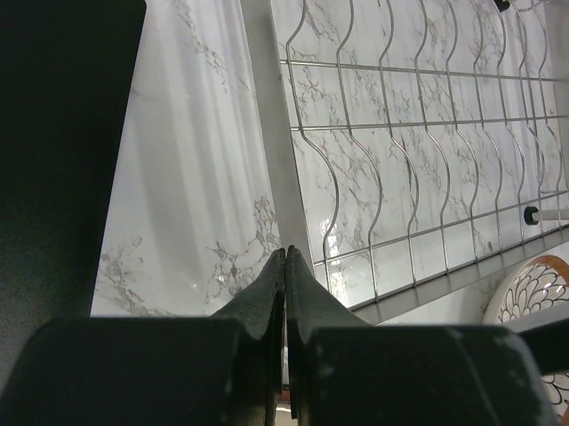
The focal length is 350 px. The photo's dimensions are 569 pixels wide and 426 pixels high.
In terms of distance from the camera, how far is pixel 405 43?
0.33 meters

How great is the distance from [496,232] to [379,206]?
18.1 cm

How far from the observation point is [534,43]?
450mm

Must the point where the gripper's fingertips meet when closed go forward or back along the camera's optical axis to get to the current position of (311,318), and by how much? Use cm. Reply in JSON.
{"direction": "back", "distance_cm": 7.2}

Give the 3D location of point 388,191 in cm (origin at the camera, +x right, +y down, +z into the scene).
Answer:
(8.8, -2.0, 31.0)

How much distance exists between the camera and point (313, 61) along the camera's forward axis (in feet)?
0.90

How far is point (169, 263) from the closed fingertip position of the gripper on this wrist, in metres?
0.10

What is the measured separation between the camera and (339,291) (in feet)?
0.92

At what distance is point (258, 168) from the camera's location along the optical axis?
0.814ft

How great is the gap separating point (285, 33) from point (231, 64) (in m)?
0.06

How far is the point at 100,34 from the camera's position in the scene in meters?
0.20

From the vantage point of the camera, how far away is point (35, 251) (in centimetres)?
17.9

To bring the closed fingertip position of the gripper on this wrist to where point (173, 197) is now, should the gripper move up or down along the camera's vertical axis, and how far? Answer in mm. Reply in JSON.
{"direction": "up", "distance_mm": 29}

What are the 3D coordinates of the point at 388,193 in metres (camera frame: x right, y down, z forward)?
(0.089, -0.018, 0.311)

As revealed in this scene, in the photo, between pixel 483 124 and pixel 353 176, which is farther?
pixel 483 124

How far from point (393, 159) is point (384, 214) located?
5.2 cm

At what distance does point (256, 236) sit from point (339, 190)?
82 millimetres

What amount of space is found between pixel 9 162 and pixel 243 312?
0.17 m

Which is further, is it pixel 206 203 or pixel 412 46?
pixel 412 46

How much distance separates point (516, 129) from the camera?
42.1 centimetres

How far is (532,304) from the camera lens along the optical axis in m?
0.41

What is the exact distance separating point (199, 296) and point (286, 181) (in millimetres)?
100

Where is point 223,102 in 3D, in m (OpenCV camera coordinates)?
(-0.045, -0.076, 0.237)

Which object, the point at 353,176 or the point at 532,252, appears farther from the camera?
the point at 532,252

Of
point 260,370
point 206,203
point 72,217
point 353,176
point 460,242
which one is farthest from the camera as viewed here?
point 460,242

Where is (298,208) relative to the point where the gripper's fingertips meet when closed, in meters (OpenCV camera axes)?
(0.008, -0.023, 0.109)

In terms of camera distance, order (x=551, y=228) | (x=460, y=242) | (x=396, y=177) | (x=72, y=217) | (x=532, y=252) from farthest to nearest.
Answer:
(x=551, y=228) → (x=532, y=252) → (x=460, y=242) → (x=396, y=177) → (x=72, y=217)
